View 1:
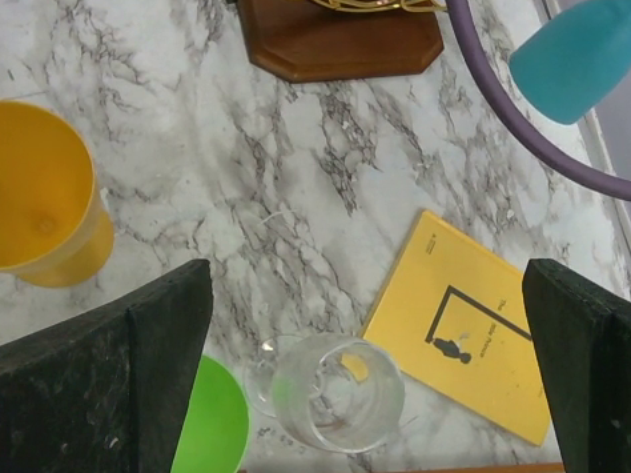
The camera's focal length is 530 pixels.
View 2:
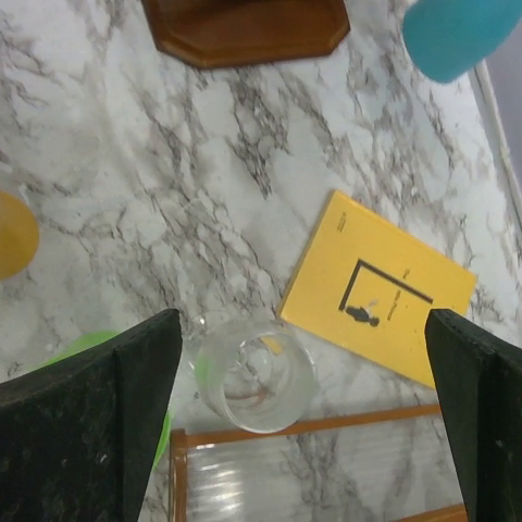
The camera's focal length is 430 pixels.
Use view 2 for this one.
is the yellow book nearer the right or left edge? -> right
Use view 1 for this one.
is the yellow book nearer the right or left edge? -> right
